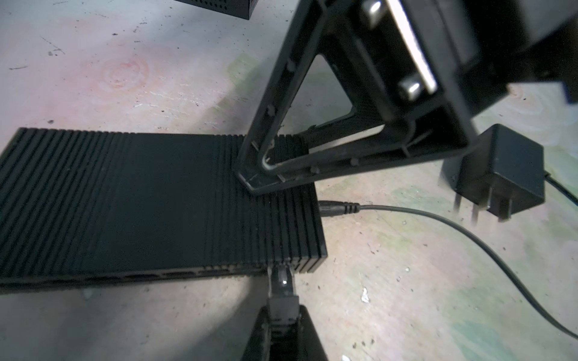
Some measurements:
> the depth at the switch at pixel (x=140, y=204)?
Depth: 9.8cm.
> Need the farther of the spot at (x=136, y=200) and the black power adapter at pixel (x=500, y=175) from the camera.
The black power adapter at pixel (x=500, y=175) is further.
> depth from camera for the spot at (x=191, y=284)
Estimated at 10.2cm.
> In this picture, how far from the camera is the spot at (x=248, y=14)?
I'd estimate 20.2cm.
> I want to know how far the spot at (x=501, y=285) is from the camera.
Roughly 12.1cm from the viewpoint.
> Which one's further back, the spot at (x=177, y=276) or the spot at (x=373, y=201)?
The spot at (x=373, y=201) is deeper.
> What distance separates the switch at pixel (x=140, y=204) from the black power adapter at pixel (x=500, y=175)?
Somewhere around 20.5cm.
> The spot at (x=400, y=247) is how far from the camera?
Somewhere near 12.3cm.
